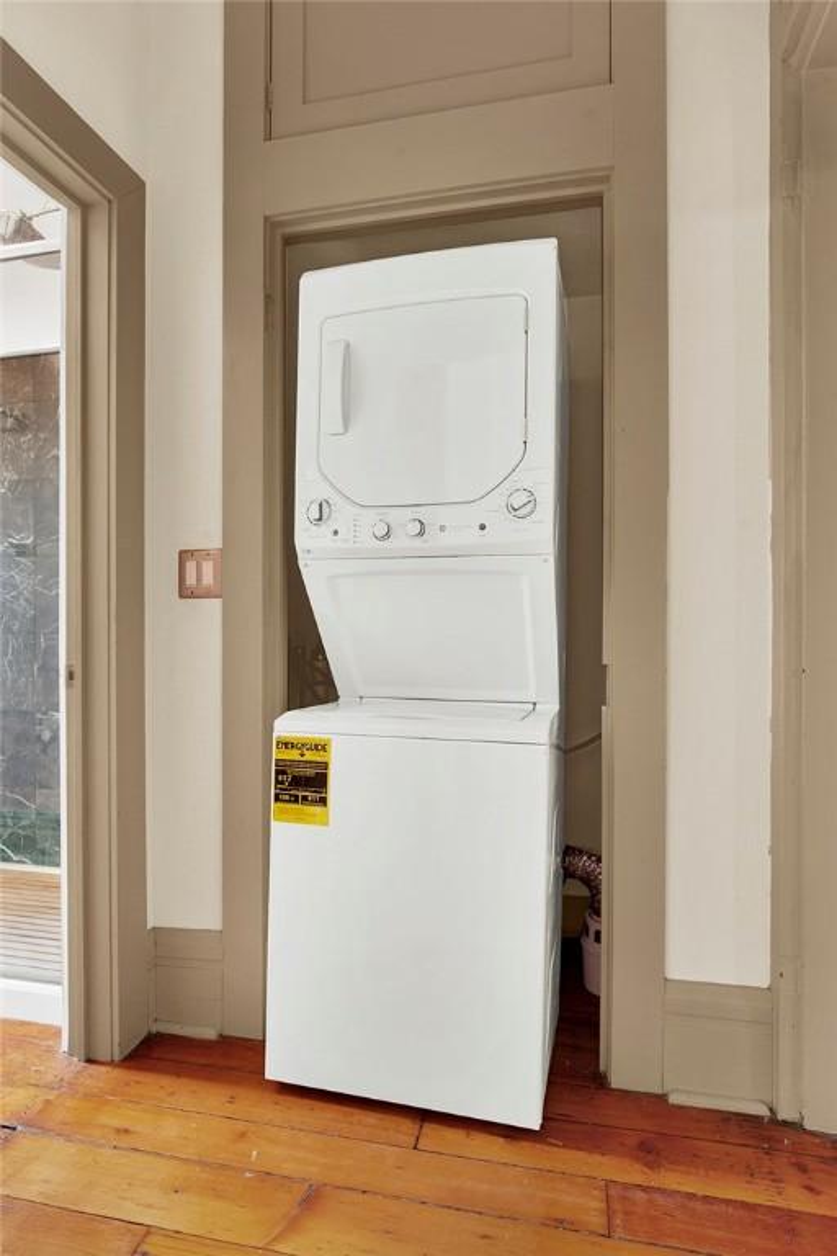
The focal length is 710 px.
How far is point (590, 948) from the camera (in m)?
1.893
